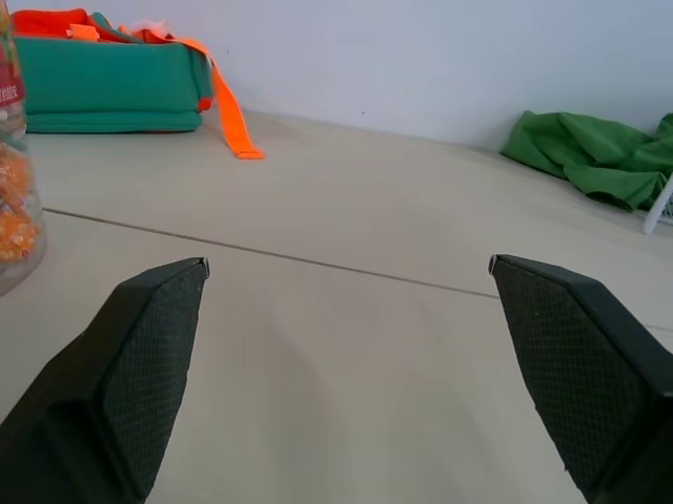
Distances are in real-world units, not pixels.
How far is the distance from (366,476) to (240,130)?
380 mm

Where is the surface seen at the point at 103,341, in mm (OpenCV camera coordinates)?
(-34, 14, 62)

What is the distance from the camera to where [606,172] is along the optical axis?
0.482 m

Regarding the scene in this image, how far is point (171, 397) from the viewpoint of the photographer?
0.078m

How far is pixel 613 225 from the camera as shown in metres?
0.403

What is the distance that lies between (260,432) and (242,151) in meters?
0.330

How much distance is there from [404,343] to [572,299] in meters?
0.123

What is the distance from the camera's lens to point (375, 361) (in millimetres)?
175

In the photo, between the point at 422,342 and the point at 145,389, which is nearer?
the point at 145,389

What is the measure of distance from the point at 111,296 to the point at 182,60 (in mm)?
413

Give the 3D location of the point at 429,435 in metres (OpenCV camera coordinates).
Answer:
(0.034, 0.064, 0.143)

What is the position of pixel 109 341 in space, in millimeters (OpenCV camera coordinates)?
(-33, 14, 62)

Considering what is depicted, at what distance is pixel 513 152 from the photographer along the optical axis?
1.951ft

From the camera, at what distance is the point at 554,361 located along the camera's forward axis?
0.244ft

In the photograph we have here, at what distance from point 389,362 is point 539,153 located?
502 mm

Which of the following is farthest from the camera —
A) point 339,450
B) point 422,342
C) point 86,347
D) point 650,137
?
point 650,137

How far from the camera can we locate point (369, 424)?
146 millimetres

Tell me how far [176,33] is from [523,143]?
1.598ft

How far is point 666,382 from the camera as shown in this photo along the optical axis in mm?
55

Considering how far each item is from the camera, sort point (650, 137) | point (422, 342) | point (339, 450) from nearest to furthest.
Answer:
point (339, 450) < point (422, 342) < point (650, 137)

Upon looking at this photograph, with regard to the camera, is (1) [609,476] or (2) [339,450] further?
(2) [339,450]

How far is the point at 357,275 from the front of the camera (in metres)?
0.238
